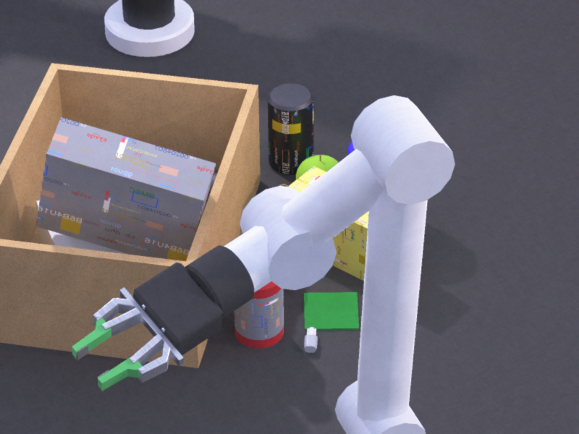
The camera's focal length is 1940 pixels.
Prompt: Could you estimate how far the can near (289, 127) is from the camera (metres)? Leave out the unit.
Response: 2.77

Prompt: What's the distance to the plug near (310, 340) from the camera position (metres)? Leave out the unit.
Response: 2.54

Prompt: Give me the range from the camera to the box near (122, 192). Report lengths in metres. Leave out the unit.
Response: 2.46

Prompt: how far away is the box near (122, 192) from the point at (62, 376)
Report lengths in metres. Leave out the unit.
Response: 0.25

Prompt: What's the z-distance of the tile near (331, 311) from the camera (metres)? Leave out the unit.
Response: 2.60

